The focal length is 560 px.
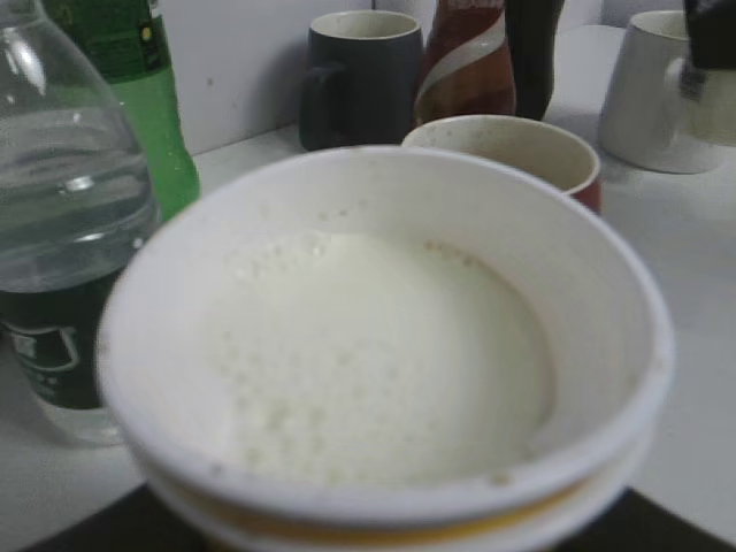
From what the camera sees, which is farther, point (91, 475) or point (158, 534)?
point (91, 475)

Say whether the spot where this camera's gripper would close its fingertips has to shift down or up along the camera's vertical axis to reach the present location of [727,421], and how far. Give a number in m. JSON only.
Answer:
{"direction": "down", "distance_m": 0.026}

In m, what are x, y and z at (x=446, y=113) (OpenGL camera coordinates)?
(0.042, 0.076, -0.301)

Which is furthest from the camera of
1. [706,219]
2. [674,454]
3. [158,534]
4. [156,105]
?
[706,219]

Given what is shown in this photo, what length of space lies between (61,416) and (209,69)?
280mm

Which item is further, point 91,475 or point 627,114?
point 627,114

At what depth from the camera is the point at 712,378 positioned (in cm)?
23.2

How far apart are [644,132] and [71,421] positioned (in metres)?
0.375

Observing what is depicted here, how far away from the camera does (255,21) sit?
0.414 meters

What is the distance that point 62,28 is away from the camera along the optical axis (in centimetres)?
25.3

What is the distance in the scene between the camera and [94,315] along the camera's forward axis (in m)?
0.171

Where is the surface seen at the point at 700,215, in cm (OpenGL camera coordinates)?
(19.8, 2.5, -34.0)

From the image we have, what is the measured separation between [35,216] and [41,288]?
0.070 ft

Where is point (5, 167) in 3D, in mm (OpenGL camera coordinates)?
(-95, 24, -150)

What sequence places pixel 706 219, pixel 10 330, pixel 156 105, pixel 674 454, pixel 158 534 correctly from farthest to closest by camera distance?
1. pixel 706 219
2. pixel 156 105
3. pixel 674 454
4. pixel 10 330
5. pixel 158 534

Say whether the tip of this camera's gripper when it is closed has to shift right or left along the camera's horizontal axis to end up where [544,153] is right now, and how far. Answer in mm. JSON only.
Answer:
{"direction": "right", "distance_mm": 73}

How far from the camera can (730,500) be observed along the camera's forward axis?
18.7 cm

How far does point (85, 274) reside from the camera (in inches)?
6.49

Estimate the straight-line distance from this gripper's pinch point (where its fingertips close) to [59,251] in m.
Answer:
0.105

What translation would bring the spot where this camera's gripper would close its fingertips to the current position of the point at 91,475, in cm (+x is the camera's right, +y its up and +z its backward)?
(-9.9, -4.1, -7.9)

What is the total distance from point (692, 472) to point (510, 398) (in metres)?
0.154

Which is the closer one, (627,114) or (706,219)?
(706,219)

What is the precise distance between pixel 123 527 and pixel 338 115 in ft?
1.154

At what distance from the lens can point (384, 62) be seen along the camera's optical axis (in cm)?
37.1

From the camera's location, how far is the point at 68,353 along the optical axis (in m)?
0.176

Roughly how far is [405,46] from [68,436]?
297 mm

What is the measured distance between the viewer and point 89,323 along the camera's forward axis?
0.172 metres
